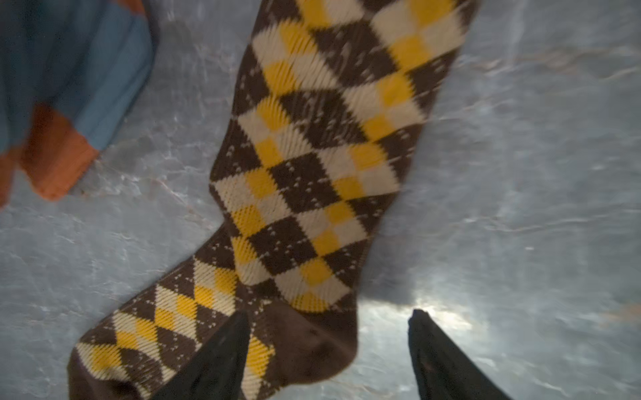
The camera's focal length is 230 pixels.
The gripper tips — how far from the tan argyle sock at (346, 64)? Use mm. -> 100
